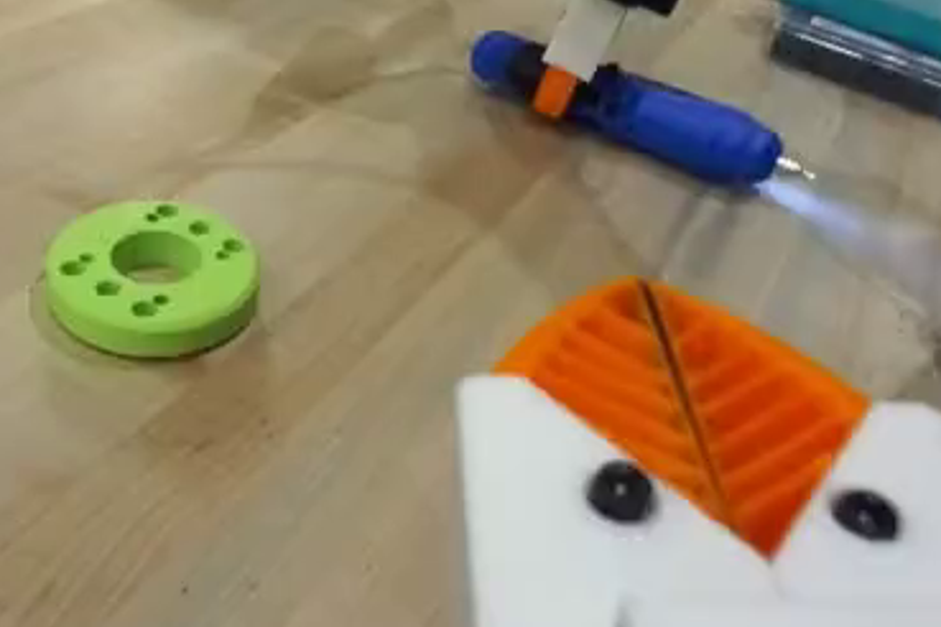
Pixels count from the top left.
I'm curious how wide the bright-green disc at <149, 263> is. Measure in cm. Answer in a sentence.
Answer:
Edge to edge, the bright-green disc at <149, 263> spans 8.5 cm.
distance camera the bright-green disc at <149, 263>
Measure in cm. Answer in a sentence.
Answer:
In this image, the depth of the bright-green disc at <149, 263> is roughly 42.1 cm.
